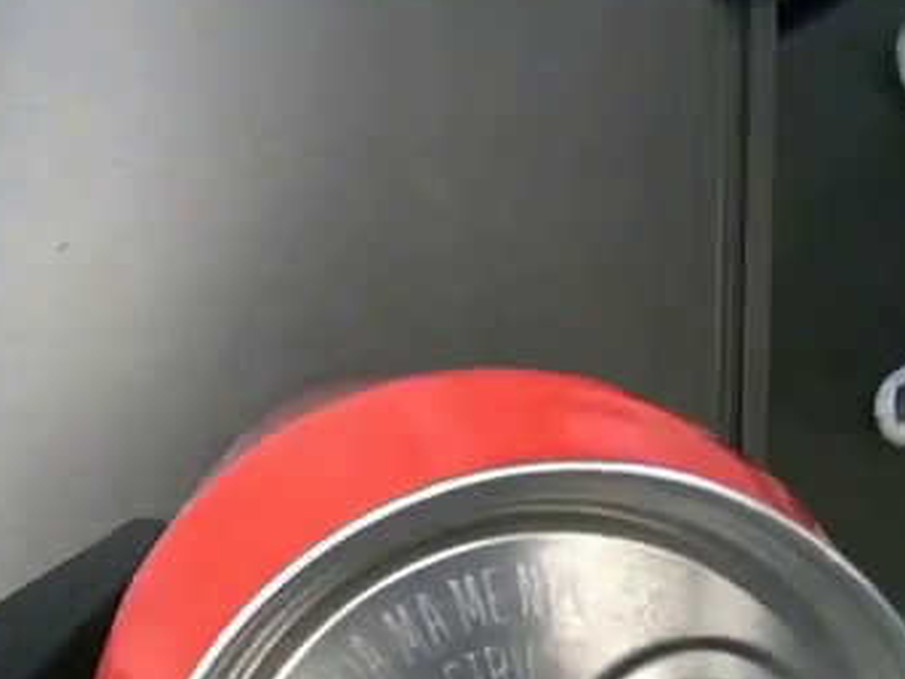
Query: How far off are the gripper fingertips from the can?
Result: 5.6 cm
